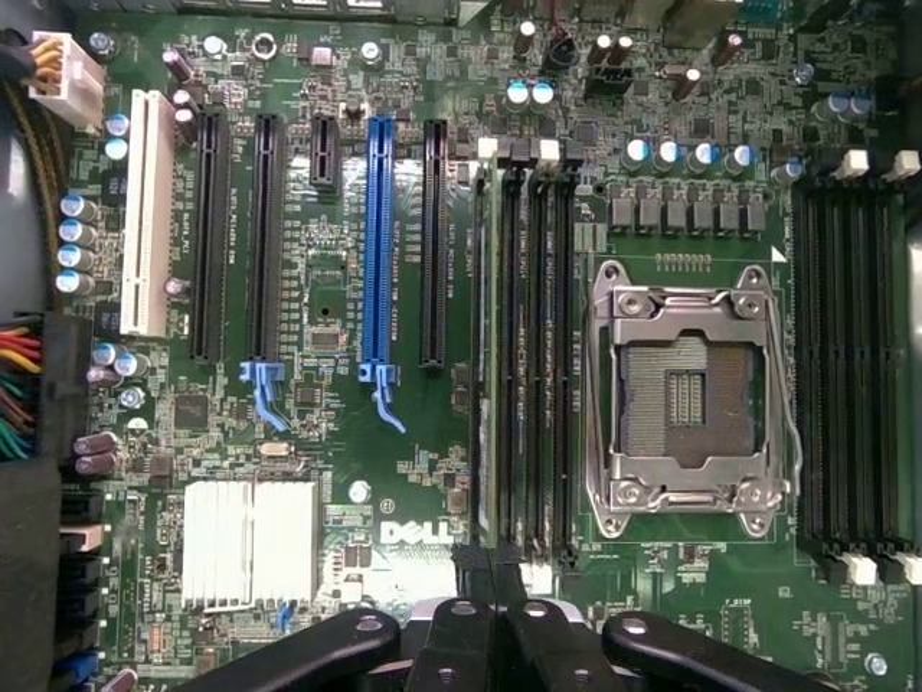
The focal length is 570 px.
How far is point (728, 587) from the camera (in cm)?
21.3
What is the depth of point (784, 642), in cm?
21.3
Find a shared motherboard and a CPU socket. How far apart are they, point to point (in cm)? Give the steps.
Shared motherboard: at (536, 280), depth ≈ 21.4 cm
CPU socket: at (693, 433), depth ≈ 21.3 cm
Gap in the image plane ≈ 8.2 cm
Depth gap = 21.4 − 21.3 = 0.1 cm
Distance = √(gap in the image plane² + depth gap²) = √(8.2² + 0.1²) = 8.2 cm
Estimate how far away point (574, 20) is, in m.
0.22
